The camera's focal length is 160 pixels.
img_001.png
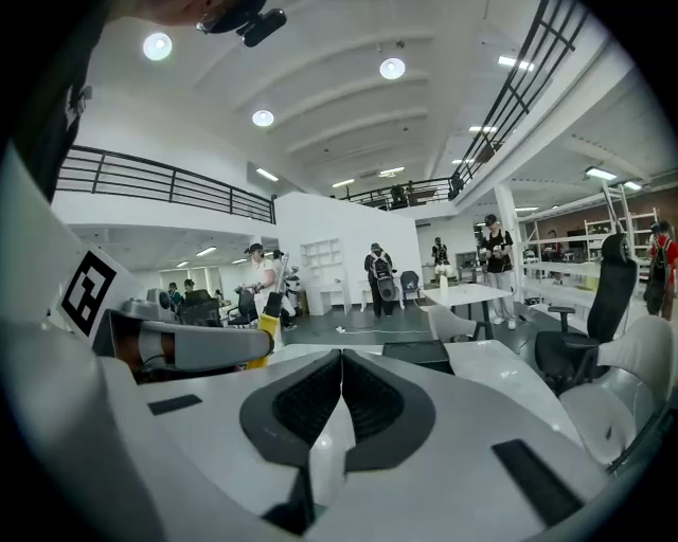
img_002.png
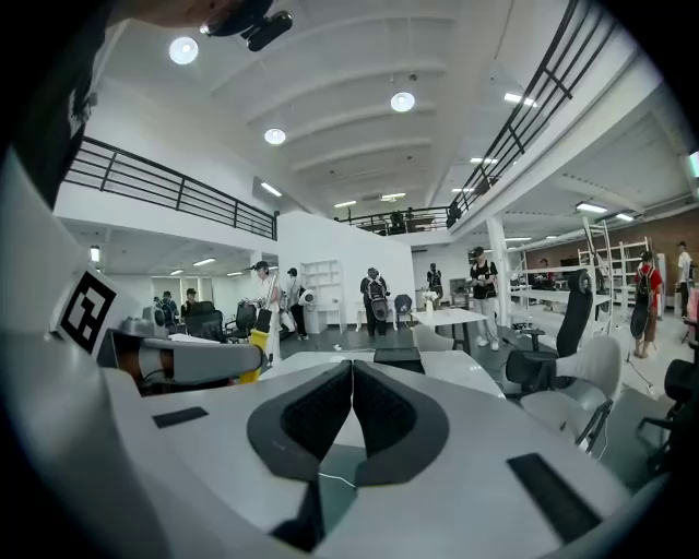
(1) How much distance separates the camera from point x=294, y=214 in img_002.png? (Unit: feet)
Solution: I'd estimate 15.6 ft.
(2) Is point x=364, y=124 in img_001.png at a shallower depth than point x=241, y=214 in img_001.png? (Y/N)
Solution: N
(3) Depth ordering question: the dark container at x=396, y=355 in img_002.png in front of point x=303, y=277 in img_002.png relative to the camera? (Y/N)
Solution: Y
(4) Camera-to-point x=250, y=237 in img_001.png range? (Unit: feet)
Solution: I'd estimate 13.1 ft.
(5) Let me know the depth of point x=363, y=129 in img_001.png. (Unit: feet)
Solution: Around 16.2 ft.
